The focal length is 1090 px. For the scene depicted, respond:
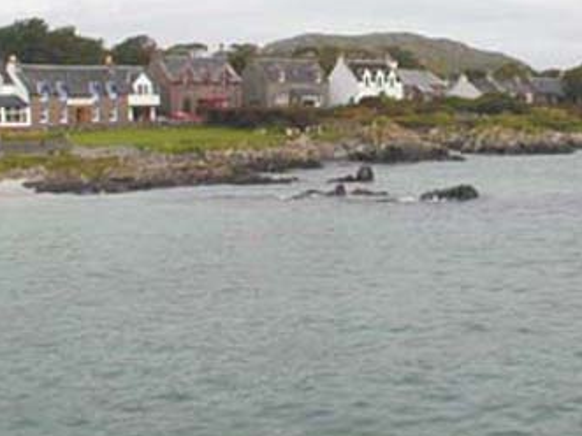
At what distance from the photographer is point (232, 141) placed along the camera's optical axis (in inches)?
3159

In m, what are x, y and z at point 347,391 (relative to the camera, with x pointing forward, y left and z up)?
(17.86, -0.92, -2.81)

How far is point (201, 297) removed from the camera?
88.4 ft

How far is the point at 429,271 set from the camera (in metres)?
29.9

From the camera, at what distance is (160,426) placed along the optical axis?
54.1 ft

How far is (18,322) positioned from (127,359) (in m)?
4.51

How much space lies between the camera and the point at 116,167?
6186 cm

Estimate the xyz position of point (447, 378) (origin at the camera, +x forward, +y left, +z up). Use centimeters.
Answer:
(1838, -264, -271)

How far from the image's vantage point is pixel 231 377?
62.7ft

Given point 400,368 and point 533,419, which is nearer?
point 533,419

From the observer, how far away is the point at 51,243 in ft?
121

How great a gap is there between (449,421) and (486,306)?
8.76m

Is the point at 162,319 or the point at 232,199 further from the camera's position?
the point at 232,199

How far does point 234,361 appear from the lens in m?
20.2

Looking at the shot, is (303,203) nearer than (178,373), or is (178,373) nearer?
(178,373)

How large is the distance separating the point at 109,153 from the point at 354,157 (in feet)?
57.5

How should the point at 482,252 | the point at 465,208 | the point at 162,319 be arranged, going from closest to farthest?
the point at 162,319
the point at 482,252
the point at 465,208

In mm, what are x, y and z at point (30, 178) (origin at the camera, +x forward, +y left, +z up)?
(59505, 13756, 2146)

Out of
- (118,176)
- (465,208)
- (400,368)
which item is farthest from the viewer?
(118,176)

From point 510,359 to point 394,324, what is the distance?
3.93 meters

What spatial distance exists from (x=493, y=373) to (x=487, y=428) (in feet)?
9.62

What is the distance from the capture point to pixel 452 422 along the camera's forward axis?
16046mm

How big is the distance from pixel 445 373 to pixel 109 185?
39807 mm
